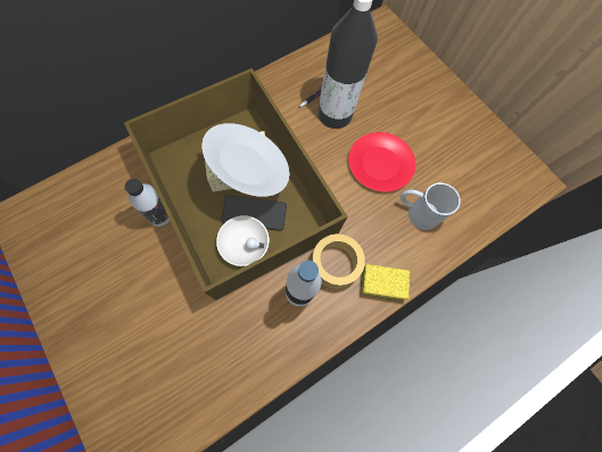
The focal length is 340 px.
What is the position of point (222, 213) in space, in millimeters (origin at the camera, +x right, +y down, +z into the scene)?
(-178, -28, 761)

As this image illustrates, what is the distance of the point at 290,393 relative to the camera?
1.308 meters

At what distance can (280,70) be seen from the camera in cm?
91.2

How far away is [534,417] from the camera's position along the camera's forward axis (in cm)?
134.3

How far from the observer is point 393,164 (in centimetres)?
83.5

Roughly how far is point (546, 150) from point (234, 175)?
2.398ft

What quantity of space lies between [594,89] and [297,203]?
2.020 feet

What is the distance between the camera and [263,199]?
0.778 meters

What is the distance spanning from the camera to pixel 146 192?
0.639 meters

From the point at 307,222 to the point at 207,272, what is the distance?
0.807ft

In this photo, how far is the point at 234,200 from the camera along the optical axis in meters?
0.772

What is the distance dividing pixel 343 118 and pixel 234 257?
0.416 m

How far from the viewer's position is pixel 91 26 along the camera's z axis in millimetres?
768

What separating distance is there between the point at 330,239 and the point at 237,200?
0.753 ft

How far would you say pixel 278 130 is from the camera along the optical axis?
778 mm

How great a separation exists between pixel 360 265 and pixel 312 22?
928 millimetres

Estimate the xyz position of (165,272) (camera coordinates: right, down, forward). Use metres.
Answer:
(-0.292, 0.100, 0.720)

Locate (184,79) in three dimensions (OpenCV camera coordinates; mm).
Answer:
(-364, -459, 1056)
